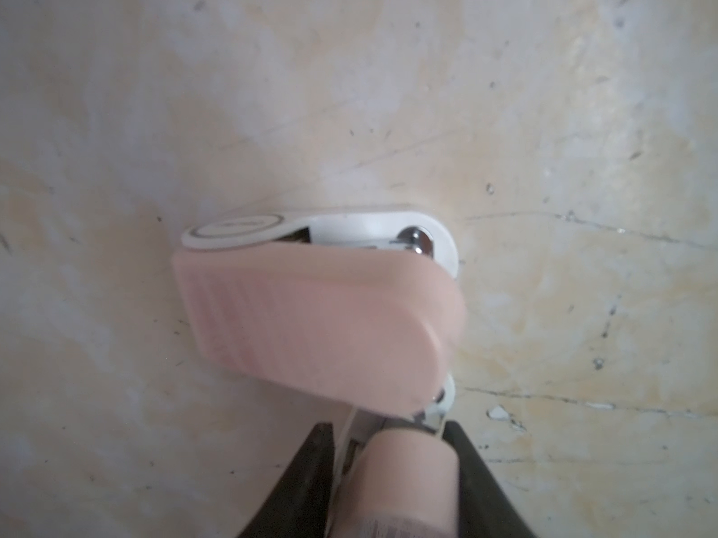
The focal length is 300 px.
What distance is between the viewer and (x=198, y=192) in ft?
0.299

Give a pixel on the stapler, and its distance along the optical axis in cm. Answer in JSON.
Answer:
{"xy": [315, 321], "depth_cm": 4.9}

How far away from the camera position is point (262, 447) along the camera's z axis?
126mm

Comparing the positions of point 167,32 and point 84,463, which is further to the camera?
point 84,463

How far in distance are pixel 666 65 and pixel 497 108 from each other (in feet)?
0.123

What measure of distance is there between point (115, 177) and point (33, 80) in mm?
27

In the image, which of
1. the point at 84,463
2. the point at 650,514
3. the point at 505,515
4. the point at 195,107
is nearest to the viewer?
the point at 505,515

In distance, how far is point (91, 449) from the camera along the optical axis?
141 millimetres

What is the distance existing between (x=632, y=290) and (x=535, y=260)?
1.17 inches

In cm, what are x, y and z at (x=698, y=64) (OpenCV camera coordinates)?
(7.6, -4.3, 6.0)

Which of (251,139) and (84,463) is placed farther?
(84,463)

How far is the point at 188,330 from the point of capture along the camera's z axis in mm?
110

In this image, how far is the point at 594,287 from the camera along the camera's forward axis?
0.267 feet

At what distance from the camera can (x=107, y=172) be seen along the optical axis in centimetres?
9.4

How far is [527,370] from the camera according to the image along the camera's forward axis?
0.310ft

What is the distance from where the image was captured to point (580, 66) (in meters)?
0.064

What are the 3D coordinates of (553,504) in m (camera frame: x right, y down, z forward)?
(0.077, 0.087, 0.114)

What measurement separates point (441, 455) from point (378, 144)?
0.236ft
